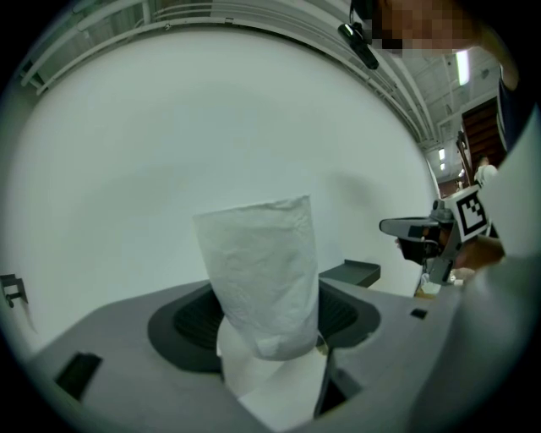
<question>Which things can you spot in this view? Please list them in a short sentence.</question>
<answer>I can see a white papery item, black gripper parts, a hand-held device with a black-and-white square marker, a pale wall and part of a person.</answer>
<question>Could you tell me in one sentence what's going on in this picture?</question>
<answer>A wide-angle wrist camera shows a white, papery item at the gripper in front of a pale wall, with a person and another marked device off to the right.</answer>
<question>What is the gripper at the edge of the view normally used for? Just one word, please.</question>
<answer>Grasping</answer>
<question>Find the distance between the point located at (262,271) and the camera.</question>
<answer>Approximately 2.8 inches.</answer>
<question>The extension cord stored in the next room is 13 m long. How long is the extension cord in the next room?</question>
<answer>13 m</answer>
